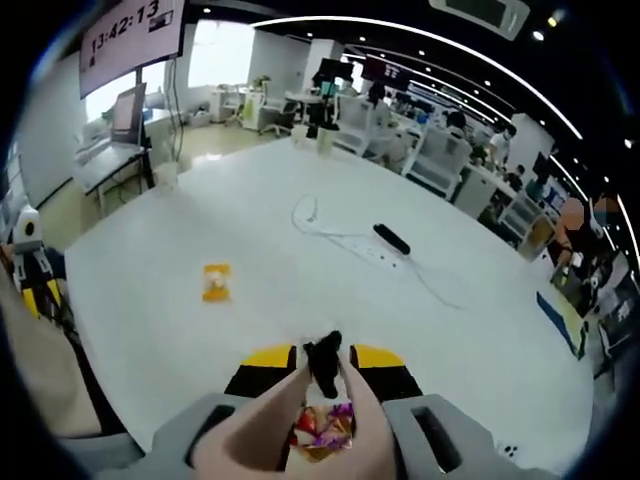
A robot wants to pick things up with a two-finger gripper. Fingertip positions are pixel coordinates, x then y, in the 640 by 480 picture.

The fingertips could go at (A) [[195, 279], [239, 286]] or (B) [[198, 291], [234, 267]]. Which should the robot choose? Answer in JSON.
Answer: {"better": "B", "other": "slips"}

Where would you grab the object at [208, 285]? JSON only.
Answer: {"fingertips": [[205, 303], [232, 267]]}

